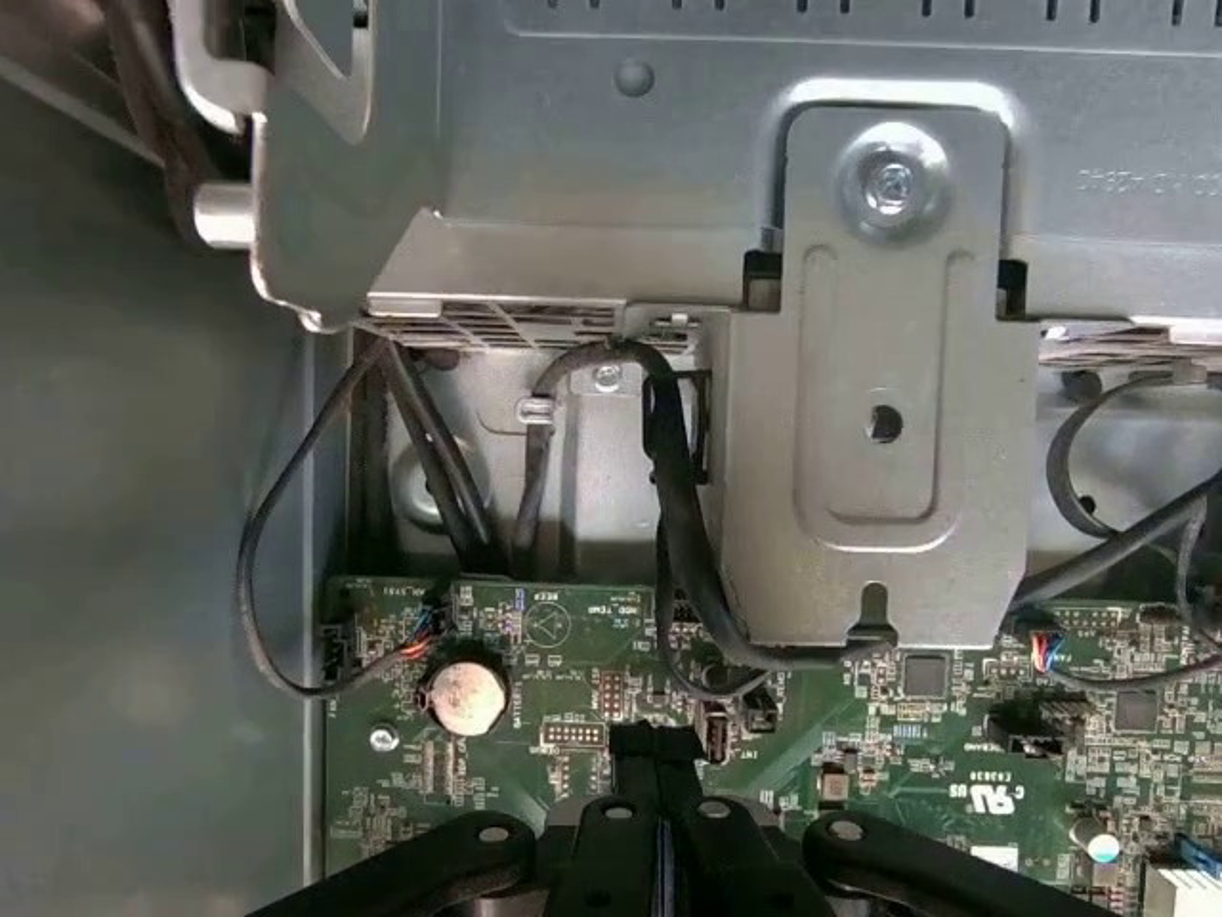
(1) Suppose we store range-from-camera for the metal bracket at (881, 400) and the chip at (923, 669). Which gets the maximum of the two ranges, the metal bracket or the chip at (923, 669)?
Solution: The chip.
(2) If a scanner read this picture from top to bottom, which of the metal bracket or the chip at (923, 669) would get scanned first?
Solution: The metal bracket.
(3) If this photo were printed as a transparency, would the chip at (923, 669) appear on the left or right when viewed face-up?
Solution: Right.
